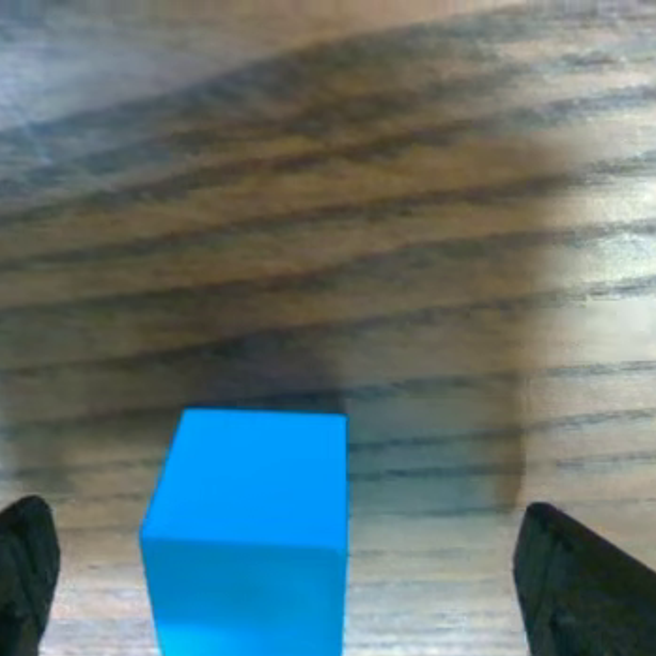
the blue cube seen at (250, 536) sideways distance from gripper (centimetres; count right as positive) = -0.4
